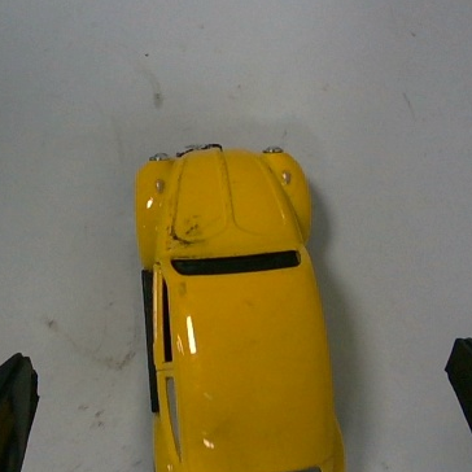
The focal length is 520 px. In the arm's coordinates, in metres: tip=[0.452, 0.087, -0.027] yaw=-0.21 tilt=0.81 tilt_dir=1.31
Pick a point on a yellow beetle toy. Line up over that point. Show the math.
Yellow beetle toy: pixel (236, 354)
Spot straight below the gripper: (212, 360)
Error right in the image ≈ 0.006 m
Error up in the image ≈ 0.001 m
Image right, in the arm's axes = (cos(yaw), sin(yaw)) = (cos(-0.21), sin(-0.21)) = (0.978, -0.208)
Image up, in the arm's axes = (-sin(yaw), cos(yaw)) = (0.208, 0.978)
Move = error right × image right + error up × image up = 0.006 × (0.978, -0.208) + 0.001 × (0.208, 0.978) = (0.006, 0.000) m
Goal = tip + move = (0.452, 0.087) + (0.006, 0.000) = (0.458, 0.087) m
Length of the move = √(0.006² + 0.000²) = 0.006 m
Already lined up (within 0.02 m)? 0.006 < 0.02, so yes
